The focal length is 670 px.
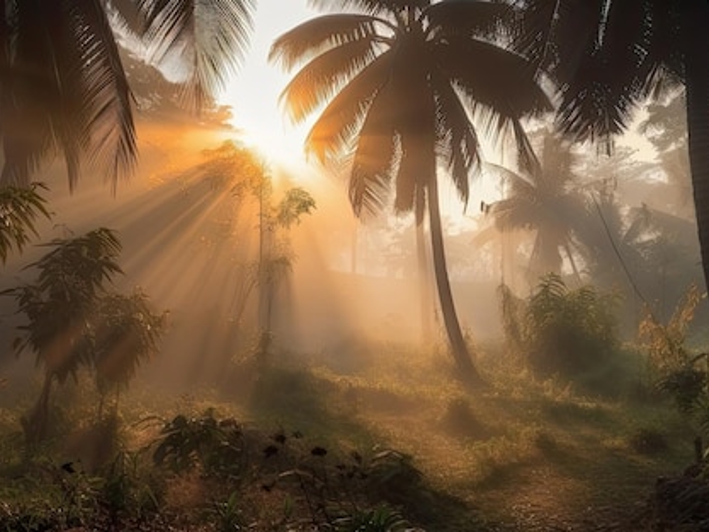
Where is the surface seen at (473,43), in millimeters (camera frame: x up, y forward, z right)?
(5312, 16172, 2815)

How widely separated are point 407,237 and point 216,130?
159 feet

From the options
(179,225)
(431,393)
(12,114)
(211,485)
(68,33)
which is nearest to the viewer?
(211,485)

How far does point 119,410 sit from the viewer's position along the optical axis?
38.7 ft

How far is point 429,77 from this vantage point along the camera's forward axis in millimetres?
16814

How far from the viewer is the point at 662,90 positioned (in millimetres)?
12106

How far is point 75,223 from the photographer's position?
22.7m

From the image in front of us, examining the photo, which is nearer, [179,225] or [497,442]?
[497,442]

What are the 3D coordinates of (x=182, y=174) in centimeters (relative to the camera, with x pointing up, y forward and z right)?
(315, 2249, -590)

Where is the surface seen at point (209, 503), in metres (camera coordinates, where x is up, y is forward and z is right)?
(-2.20, 6.08, -1.34)

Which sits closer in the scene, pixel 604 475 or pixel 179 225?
pixel 604 475

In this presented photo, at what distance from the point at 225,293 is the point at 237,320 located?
5670 mm

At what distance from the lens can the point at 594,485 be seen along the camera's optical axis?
26.5 ft

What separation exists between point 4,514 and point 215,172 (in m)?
15.3

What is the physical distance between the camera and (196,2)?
855 centimetres

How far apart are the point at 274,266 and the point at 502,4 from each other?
931 cm

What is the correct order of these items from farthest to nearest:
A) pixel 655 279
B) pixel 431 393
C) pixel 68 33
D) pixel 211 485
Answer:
pixel 655 279
pixel 431 393
pixel 68 33
pixel 211 485

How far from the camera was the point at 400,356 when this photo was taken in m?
22.4

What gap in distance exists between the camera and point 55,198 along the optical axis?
22856 millimetres

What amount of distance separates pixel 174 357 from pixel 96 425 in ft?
31.8

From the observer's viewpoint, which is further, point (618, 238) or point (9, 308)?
point (618, 238)

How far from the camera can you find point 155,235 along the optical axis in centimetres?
2281

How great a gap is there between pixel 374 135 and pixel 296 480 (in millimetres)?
11123
